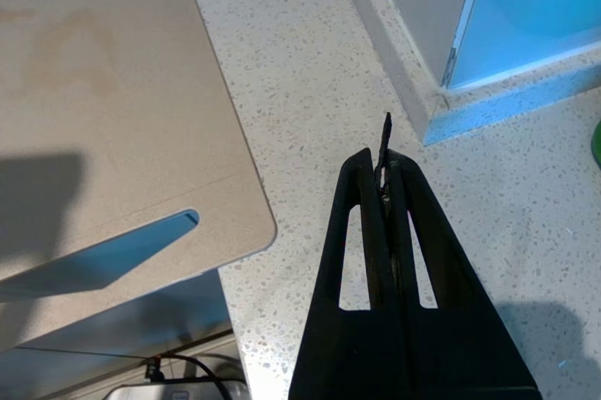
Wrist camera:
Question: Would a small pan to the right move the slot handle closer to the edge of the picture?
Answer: yes

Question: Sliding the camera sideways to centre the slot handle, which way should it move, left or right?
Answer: left

